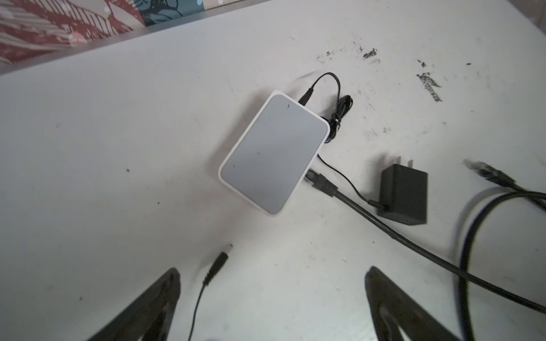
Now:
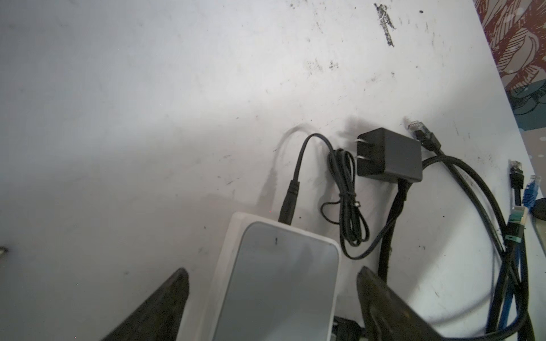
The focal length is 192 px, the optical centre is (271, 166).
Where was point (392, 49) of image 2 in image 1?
[440, 104]
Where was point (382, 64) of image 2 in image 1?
[431, 118]
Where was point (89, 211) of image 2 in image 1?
[257, 231]
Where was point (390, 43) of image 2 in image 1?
[437, 100]
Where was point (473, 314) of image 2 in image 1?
out of view
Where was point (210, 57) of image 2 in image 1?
hidden
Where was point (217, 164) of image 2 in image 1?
[314, 205]
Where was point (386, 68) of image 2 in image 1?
[436, 121]
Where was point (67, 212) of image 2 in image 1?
[249, 231]
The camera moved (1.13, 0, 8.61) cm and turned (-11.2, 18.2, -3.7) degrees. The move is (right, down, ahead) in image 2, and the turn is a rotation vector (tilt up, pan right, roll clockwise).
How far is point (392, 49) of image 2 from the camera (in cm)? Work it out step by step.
Same point in image 1: (440, 104)
Lens distortion: small, but non-square pixels can throw off triangulation
Estimated depth ≈ 21.1 cm
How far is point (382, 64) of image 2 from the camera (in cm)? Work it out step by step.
Same point in image 1: (431, 118)
Lens distortion: small, but non-square pixels can throw off triangulation
Estimated depth ≈ 20.0 cm
